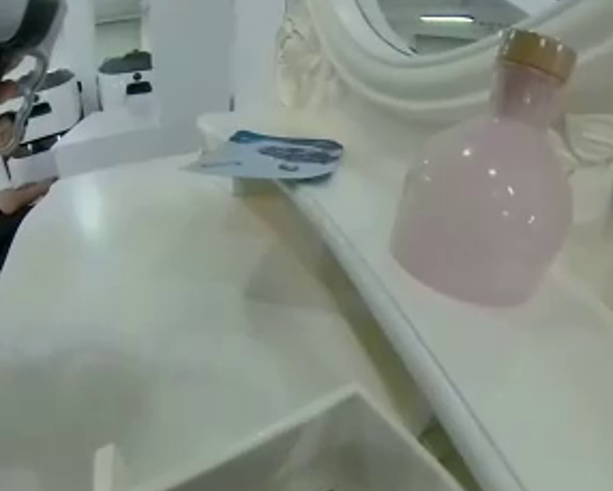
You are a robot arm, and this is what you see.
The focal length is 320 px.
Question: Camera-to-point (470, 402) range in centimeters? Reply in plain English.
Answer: Relative to the camera, point (470, 402) sits at a depth of 8.5 cm.

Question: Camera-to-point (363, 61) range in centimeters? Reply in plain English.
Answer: Relative to the camera, point (363, 61) sits at a depth of 30.6 cm.

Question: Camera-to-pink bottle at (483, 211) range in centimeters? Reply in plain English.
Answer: Relative to the camera, the pink bottle at (483, 211) sits at a depth of 12.1 cm.

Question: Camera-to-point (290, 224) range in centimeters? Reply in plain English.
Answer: Relative to the camera, point (290, 224) sits at a depth of 38.1 cm.

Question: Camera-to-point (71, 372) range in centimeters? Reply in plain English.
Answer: Relative to the camera, point (71, 372) sits at a depth of 19.3 cm.

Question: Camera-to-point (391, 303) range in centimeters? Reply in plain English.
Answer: Relative to the camera, point (391, 303) sits at a depth of 12.8 cm.

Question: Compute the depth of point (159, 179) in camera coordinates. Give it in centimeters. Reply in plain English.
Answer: The scene depth at point (159, 179) is 53.6 cm.

